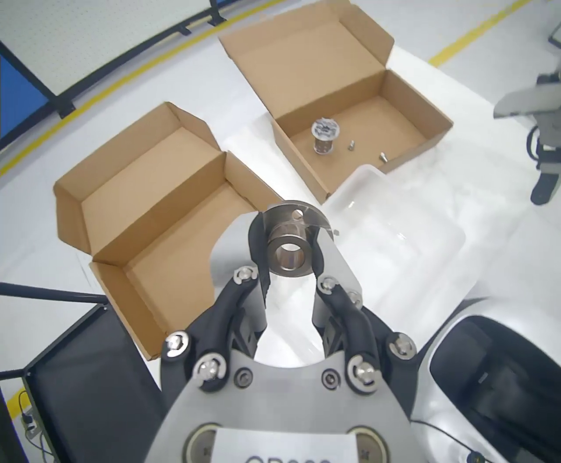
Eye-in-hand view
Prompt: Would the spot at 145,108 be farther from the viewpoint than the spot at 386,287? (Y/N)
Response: Y

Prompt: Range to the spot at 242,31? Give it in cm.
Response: The spot at 242,31 has a depth from the camera of 45.7 cm.

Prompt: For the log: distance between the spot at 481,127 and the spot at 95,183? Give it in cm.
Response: The estimated distance from the spot at 95,183 to the spot at 481,127 is 91.9 cm.

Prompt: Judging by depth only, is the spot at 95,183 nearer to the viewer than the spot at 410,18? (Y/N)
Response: Y

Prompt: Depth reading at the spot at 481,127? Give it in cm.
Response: From where the picture was taken, the spot at 481,127 is about 46.4 cm away.

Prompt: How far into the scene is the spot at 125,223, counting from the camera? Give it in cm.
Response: The picture puts the spot at 125,223 at a depth of 40.8 cm.

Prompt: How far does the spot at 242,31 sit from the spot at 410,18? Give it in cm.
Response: The direct distance between the spot at 410,18 and the spot at 242,31 works out to 201.4 cm.

